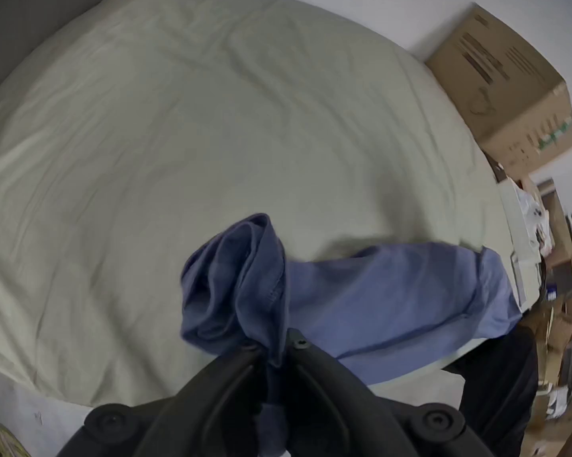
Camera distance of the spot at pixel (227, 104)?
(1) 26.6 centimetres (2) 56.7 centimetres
1
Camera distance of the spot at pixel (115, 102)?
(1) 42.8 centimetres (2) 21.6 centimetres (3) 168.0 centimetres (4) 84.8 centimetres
2
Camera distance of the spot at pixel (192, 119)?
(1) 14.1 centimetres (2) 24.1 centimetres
2
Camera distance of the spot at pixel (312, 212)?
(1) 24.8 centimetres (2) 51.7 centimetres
1
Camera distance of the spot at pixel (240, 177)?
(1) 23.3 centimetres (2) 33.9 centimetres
1
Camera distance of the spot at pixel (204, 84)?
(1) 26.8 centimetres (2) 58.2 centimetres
1
